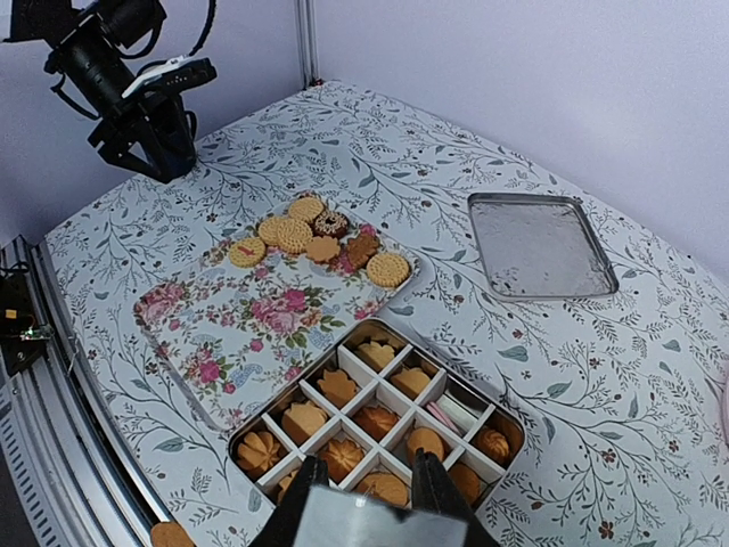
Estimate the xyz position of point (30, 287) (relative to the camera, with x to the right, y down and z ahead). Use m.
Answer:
(-0.517, 0.025, 0.442)

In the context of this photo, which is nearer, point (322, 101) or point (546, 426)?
point (546, 426)

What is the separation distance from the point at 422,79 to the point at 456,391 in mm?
594

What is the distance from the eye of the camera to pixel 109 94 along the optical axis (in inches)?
12.07

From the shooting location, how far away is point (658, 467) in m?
0.284

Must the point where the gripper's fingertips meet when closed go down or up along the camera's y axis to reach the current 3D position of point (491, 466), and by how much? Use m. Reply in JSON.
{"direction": "down", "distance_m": 0.098}

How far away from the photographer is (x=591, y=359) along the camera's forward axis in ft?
1.222

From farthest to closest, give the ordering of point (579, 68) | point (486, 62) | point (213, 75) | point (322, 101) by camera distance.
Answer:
point (322, 101), point (486, 62), point (579, 68), point (213, 75)

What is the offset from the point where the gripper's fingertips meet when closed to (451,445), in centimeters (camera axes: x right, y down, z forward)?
(6.8, 8.7, 19.3)

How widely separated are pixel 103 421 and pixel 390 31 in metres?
0.783

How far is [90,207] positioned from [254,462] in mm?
546

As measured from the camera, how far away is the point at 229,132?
0.684 meters

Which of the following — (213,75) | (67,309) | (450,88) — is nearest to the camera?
(213,75)

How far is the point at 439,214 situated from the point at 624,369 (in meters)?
0.312

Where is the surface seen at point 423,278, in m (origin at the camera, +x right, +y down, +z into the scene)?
(0.067, 0.009, 0.450)

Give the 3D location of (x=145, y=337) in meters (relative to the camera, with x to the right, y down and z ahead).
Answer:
(-0.244, 0.074, 0.378)

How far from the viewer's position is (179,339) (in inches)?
15.47

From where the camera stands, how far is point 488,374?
1.209ft

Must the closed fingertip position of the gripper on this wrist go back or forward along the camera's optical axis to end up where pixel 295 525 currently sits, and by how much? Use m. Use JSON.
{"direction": "back", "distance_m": 0.032}

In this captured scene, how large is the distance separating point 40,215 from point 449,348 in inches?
28.62

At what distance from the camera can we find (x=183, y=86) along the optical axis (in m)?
0.316

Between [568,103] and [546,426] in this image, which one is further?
[568,103]

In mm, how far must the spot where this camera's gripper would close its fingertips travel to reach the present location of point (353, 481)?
202

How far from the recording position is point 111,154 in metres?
0.329

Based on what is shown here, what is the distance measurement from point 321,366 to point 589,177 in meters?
0.525

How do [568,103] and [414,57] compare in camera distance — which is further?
[414,57]

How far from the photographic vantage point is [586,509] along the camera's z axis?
0.271 m
